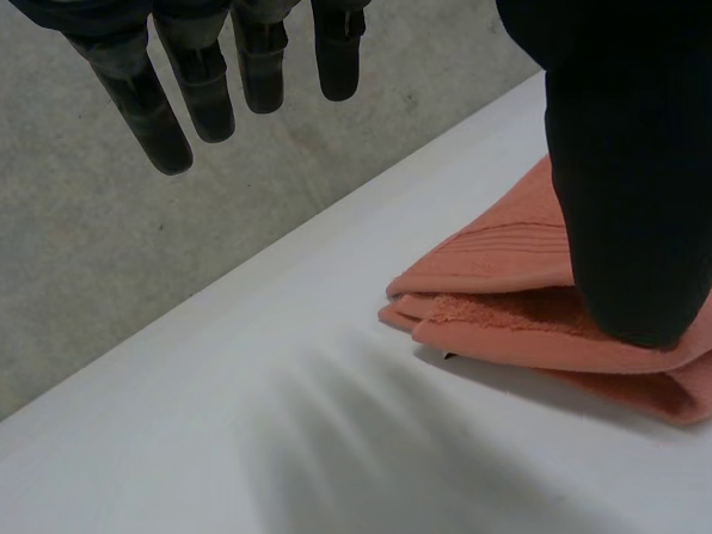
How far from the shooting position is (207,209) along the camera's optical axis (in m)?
0.641

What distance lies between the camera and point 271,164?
668 mm

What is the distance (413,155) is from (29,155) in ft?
1.676

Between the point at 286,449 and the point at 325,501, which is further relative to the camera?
the point at 286,449

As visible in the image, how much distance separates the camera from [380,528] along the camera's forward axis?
0.661ft

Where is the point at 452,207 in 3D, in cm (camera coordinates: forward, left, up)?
(48.6, -9.9, 6.2)

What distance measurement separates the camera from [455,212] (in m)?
0.470

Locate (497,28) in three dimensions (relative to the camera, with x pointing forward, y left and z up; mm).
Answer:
(789, -237, 401)

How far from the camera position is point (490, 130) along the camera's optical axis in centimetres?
65.4

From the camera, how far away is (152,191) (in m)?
0.609

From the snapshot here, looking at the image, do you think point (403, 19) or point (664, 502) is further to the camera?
point (403, 19)

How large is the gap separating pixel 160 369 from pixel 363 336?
24.7cm

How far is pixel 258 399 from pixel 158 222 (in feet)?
1.216

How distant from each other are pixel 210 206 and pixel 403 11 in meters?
0.413

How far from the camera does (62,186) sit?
567mm

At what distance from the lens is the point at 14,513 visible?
1.187ft

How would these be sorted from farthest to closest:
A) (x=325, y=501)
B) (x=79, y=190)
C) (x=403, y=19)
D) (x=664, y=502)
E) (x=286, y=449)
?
(x=403, y=19) → (x=79, y=190) → (x=286, y=449) → (x=325, y=501) → (x=664, y=502)

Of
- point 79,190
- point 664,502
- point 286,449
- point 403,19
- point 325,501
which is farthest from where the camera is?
point 403,19

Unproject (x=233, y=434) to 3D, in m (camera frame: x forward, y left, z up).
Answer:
(0.318, 0.084, -0.115)

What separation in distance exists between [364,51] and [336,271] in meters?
0.390

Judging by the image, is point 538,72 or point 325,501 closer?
point 325,501

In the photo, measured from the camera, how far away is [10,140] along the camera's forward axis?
53.8 centimetres

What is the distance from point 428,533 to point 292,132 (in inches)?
22.96
